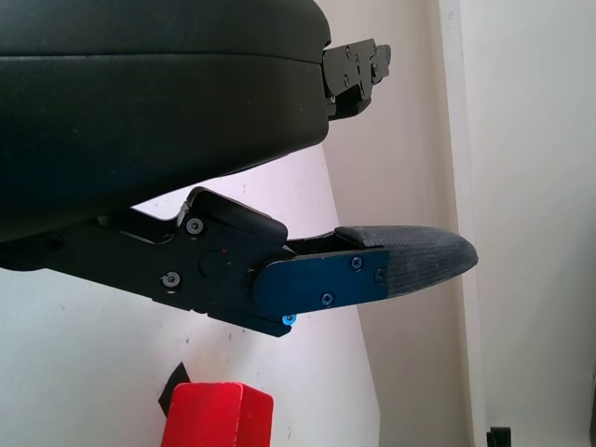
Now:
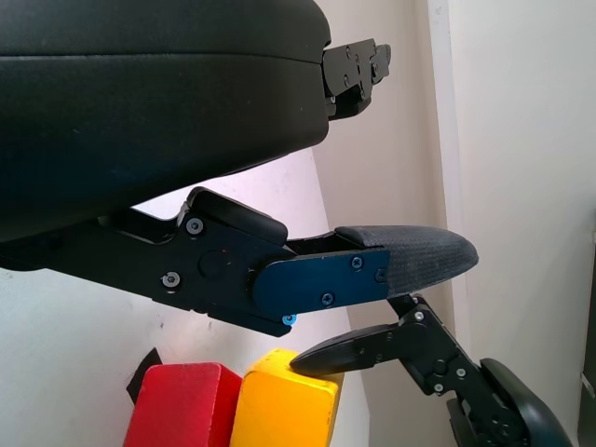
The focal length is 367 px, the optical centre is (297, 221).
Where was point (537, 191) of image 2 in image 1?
[550, 194]
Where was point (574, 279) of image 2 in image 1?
[586, 282]
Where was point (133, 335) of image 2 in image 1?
[162, 353]
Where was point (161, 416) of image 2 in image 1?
[190, 432]
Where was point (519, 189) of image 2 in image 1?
[531, 192]
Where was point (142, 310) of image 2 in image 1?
[169, 326]
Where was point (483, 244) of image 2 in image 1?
[495, 246]
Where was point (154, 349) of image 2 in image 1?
[181, 364]
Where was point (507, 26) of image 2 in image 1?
[520, 29]
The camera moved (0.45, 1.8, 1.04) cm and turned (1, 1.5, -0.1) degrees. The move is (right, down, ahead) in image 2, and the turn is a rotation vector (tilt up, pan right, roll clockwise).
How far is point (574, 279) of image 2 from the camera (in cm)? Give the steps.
In image 1: (586, 282)
Lens distortion: small
Corrected for the turn = (586, 282) rotated by (-1, -1.5, 0.1) degrees = (571, 288)
Parallax in y = 288 - 279 = 9 px, too small to triangulate
Estimated depth ≈ 67.1 cm
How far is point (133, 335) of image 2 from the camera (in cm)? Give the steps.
In image 1: (162, 353)
Lens distortion: small
Corrected for the turn = (162, 353) rotated by (-1, -1.5, 0.1) degrees = (150, 361)
Parallax in y = 361 - 335 = 26 px
Pixels from centre = 361 - 221 = 140 px
Depth = (focal length × move down - pixels from centre × move ahead) / parallax = (367 × 1.8 - 140 × 1.04) / 26 = (660.6 - 145.6) / 26 = 515 / 26 = 19.8 cm
